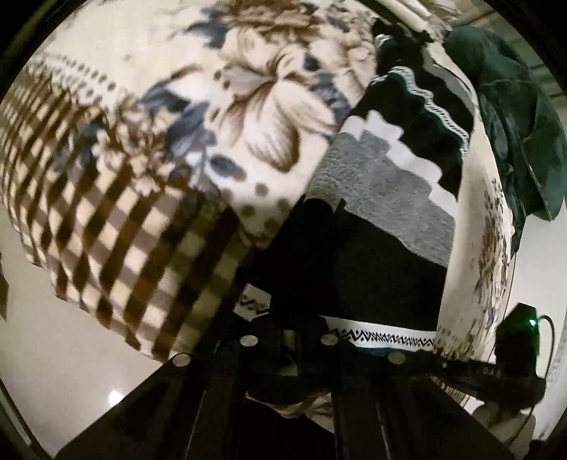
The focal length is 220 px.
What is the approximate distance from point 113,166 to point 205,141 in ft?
0.252

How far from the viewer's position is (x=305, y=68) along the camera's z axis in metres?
0.175

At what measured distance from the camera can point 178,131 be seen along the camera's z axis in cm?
13.8

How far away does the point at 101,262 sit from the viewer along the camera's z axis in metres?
0.117

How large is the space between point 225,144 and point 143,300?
0.130 metres

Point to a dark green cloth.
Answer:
(514,124)

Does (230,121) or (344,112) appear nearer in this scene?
(230,121)

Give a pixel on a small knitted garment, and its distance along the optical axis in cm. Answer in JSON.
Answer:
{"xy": [354, 268], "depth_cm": 14.6}

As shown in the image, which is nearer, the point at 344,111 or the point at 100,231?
the point at 100,231

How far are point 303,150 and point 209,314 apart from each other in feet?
0.487

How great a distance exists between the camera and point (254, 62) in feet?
0.515

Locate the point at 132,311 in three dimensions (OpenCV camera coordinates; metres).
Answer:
(-0.111, 0.053, 0.124)

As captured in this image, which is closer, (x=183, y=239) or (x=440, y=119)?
(x=183, y=239)

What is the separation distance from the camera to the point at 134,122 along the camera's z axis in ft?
0.409

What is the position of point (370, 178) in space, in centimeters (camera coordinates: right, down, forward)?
(6.8, -4.8, 16.0)

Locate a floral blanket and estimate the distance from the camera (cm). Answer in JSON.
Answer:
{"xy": [248, 88], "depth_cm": 15.5}

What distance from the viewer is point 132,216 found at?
12.7 centimetres

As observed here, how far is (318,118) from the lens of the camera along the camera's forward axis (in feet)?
0.582

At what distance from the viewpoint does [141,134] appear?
0.128 meters

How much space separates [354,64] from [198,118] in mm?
209
